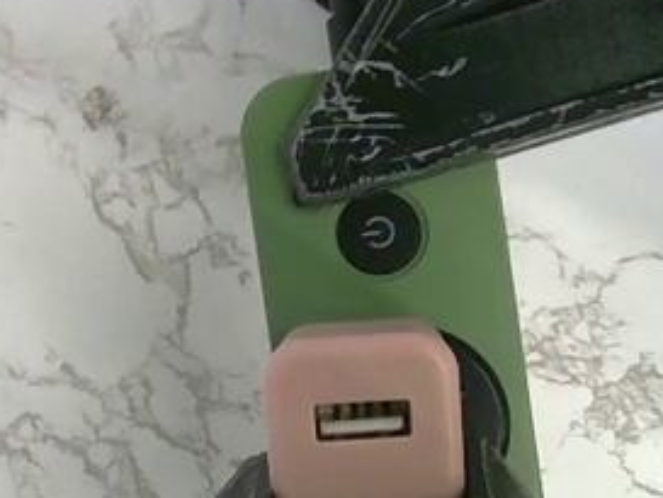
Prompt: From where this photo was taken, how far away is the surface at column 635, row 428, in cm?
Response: 28.4 cm

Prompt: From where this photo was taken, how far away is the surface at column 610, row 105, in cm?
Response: 15.9 cm

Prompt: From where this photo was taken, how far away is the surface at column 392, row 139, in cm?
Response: 16.7 cm

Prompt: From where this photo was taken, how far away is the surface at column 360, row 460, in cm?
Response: 12.1 cm

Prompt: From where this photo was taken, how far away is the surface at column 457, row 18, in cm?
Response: 16.3 cm

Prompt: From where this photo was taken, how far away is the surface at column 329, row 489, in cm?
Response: 12.1 cm

